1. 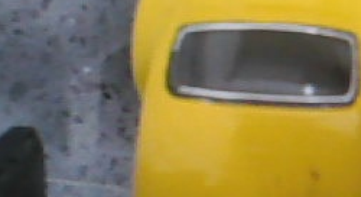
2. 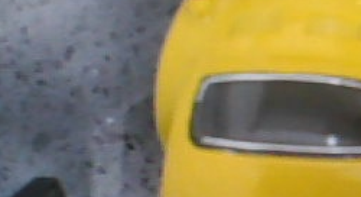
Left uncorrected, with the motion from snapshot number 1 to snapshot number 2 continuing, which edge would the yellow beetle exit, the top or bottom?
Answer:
Bottom
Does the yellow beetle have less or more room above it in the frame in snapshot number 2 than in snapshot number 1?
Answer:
More
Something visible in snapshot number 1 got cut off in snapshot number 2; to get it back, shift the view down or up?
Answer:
Down
